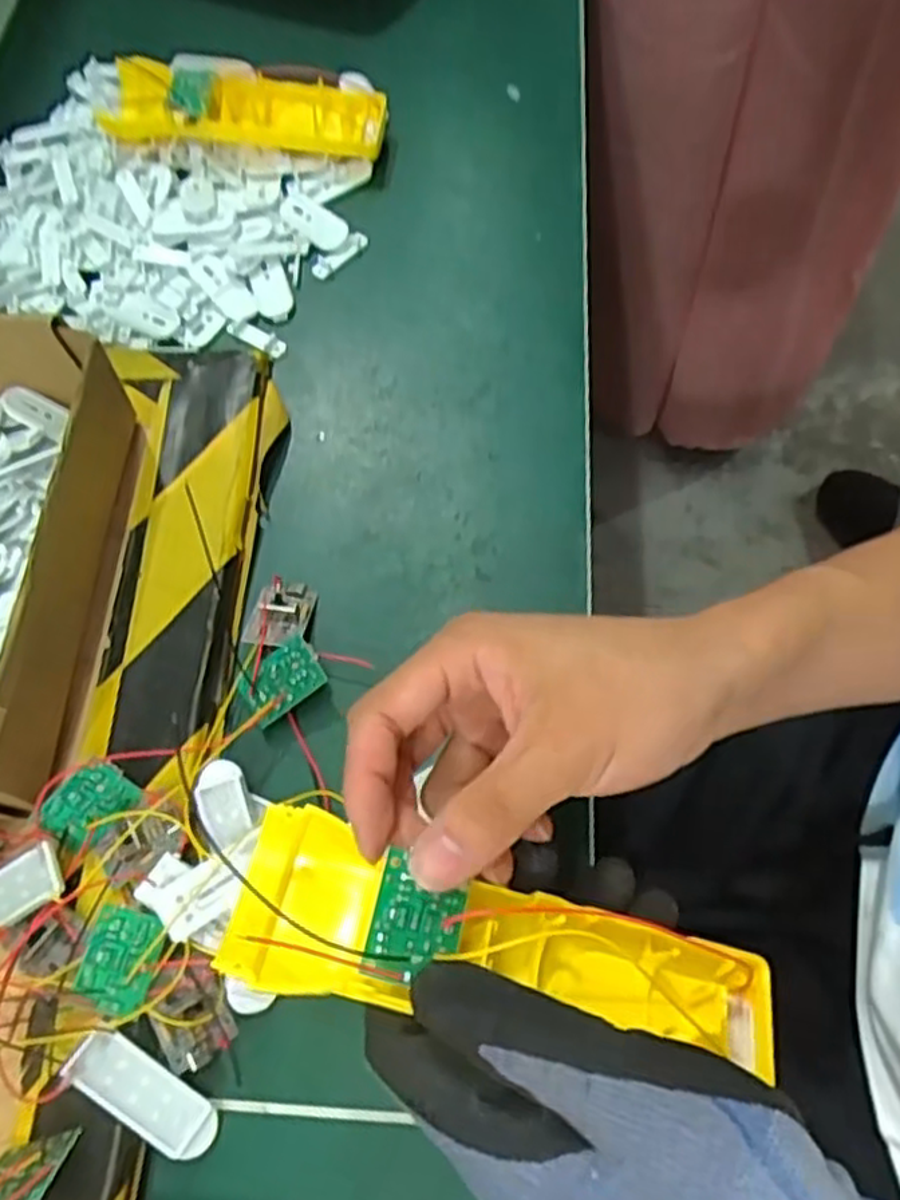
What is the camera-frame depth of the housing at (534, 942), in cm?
25.3
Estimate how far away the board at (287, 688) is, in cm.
36.2
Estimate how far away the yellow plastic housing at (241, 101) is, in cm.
49.0
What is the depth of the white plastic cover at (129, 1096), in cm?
30.1
